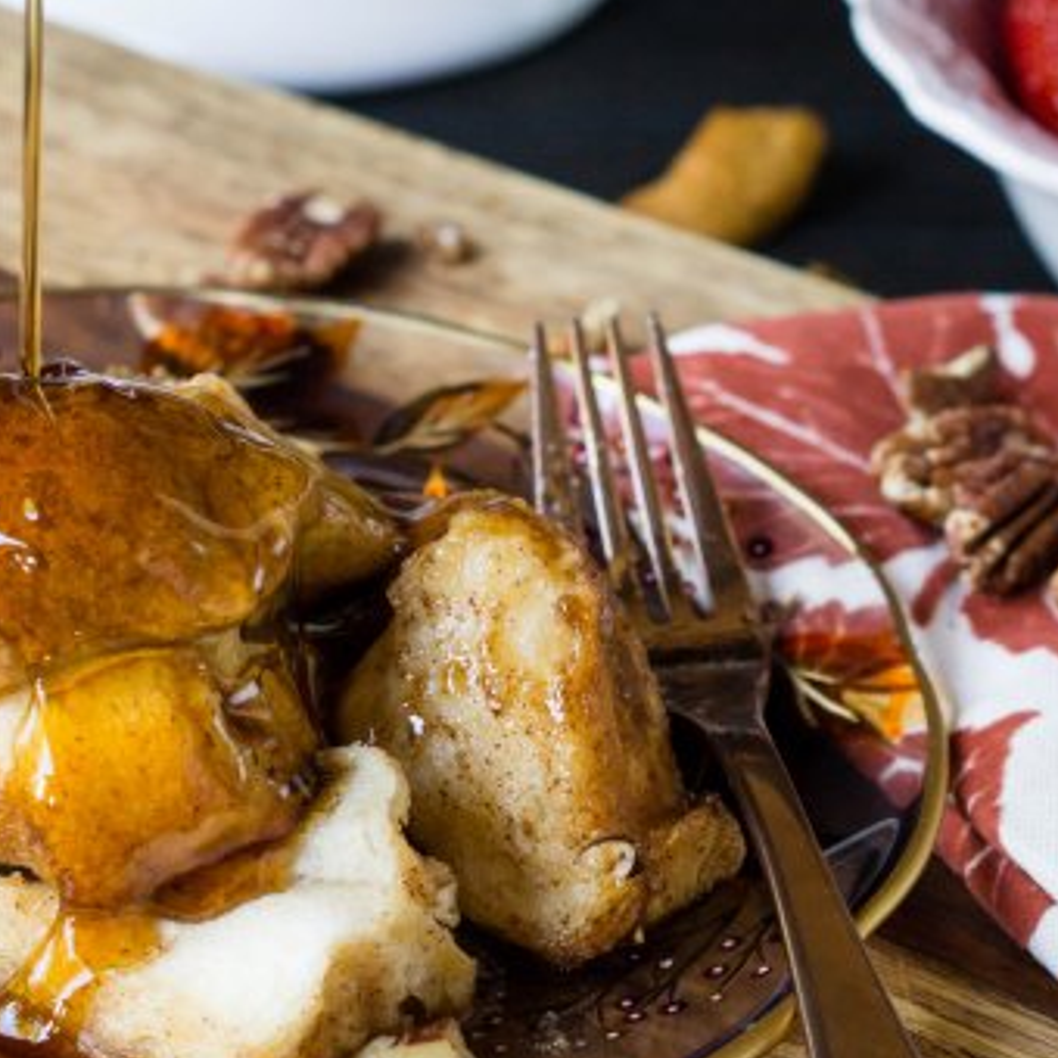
Prompt: Which is closer to the camera if you compare the fork tine seen at <642, 477> and the pulled apart bread piece seen at <104, 524>?
Response: pulled apart bread piece

Prompt: Next, the distance between the fork tine seen at <642, 477> and the pulled apart bread piece seen at <104, 524>. Use m. Just the number.
Response: 0.108

